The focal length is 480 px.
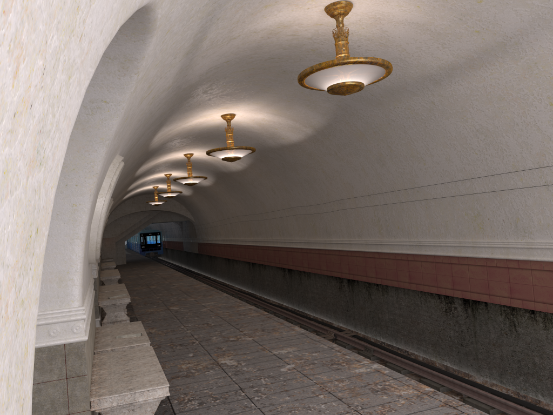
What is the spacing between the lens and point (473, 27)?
17.0 feet

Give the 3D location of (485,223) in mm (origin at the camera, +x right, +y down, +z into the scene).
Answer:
(3125, 238, 7169)

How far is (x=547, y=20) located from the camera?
15.4 ft

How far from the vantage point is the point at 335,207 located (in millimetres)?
11523

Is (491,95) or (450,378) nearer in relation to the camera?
(491,95)

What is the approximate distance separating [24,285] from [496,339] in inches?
302

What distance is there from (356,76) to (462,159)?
3069mm

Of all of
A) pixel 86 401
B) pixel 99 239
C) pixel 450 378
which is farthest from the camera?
pixel 450 378

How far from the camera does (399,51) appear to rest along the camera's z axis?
19.9ft

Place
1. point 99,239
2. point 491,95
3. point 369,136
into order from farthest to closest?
1. point 369,136
2. point 491,95
3. point 99,239

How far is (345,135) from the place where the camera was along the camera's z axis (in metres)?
9.13

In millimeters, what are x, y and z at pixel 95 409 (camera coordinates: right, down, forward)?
(-1399, 1563, 3710)

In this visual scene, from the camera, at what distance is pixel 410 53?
6.05 m

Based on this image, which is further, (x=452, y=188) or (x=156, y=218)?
(x=156, y=218)

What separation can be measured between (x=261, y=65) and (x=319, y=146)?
369 centimetres

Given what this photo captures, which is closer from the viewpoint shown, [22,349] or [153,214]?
[22,349]

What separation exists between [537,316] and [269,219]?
10239mm

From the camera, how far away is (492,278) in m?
7.14

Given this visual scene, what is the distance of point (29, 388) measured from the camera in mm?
1058

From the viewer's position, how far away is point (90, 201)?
12.0ft

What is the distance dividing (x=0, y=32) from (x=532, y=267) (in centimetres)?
712

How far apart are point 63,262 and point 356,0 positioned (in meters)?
3.83

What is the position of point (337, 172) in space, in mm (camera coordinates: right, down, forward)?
(1351, -768, 10558)
